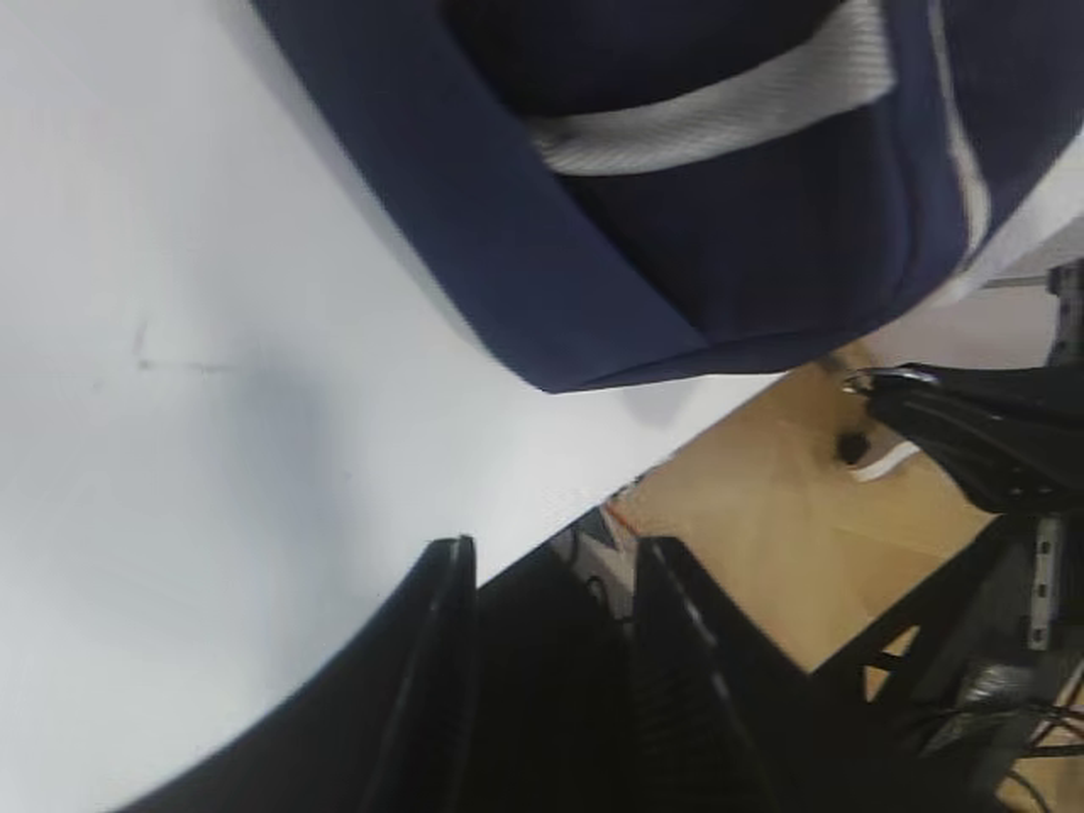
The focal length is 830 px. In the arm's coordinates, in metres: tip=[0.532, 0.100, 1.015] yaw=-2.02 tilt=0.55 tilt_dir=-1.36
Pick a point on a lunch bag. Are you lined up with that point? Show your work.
Lunch bag: at (676, 254)
Spot straight below the gripper: (294, 436)
Offset right in the image ≈ 0.083 m
Offset up in the image ≈ 0.062 m
Image right, in the arm's axes = (cos(yaw), sin(yaw)) = (cos(-2.02), sin(-2.02)) = (-0.434, -0.901)
Image up, in the arm's axes = (-sin(yaw), cos(yaw)) = (0.901, -0.434)
Move = offset right × image right + offset up × image up = 0.083 × (-0.434, -0.901) + 0.062 × (0.901, -0.434) = (0.020, -0.102) m
New position = tip + move = (0.532, 0.100) + (0.020, -0.102) = (0.552, -0.002) m
Length of the move = √(0.020² + (-0.102)²) = 0.104 m
Lined up (within 0.02 m)? 0.104 ≥ 0.02, so no
